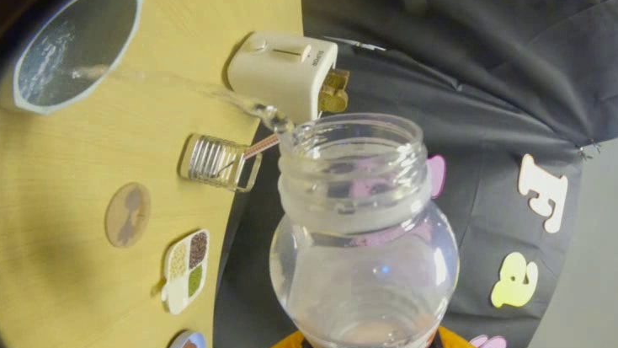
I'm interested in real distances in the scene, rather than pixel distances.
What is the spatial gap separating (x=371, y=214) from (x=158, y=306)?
1.464ft

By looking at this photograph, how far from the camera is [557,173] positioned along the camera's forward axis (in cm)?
84.0

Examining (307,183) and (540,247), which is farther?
(540,247)

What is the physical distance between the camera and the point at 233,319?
0.70 m

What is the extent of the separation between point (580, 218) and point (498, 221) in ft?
1.67

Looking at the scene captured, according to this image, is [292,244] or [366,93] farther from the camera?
[366,93]

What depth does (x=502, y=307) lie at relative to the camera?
71.3 centimetres

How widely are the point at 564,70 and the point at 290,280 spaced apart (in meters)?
1.07

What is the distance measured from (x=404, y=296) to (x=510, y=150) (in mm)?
1097

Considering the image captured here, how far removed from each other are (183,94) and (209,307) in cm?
53.5

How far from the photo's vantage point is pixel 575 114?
0.72 metres

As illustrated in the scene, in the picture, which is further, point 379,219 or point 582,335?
point 582,335

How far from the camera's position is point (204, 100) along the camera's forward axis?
0.40 meters

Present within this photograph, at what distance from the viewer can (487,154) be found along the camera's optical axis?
85.8cm

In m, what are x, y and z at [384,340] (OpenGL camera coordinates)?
(0.020, -0.057, -0.066)

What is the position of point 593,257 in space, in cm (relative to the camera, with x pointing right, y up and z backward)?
(126.8, -37.0, -69.4)

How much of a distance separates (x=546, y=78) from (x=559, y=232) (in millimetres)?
741

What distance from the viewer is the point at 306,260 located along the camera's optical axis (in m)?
0.07

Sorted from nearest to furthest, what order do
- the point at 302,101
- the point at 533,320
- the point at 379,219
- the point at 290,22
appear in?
the point at 379,219
the point at 302,101
the point at 290,22
the point at 533,320

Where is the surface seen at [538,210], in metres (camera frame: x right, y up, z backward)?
(0.887, -0.124, -0.804)

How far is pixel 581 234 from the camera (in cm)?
74.3

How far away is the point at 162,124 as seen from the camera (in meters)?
0.32

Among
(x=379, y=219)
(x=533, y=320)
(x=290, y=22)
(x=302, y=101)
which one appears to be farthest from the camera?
(x=533, y=320)
